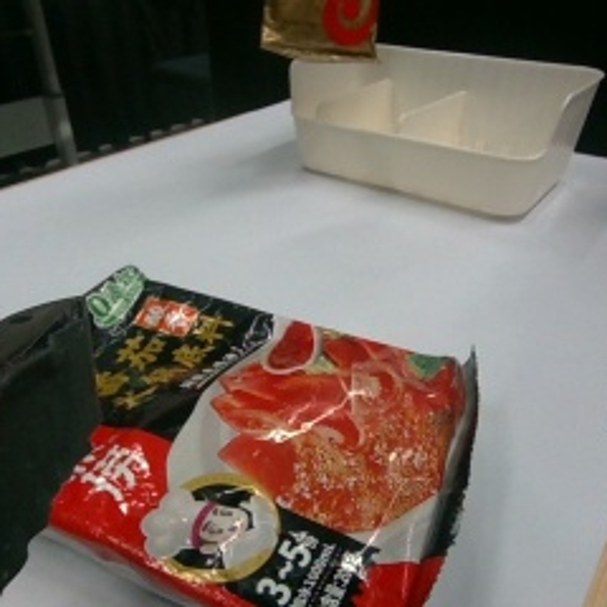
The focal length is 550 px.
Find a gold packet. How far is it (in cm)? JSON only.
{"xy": [319, 31], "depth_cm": 41.1}
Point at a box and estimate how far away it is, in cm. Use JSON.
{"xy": [446, 127], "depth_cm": 50.6}
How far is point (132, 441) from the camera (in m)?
0.196
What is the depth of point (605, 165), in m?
0.526
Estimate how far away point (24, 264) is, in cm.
36.8
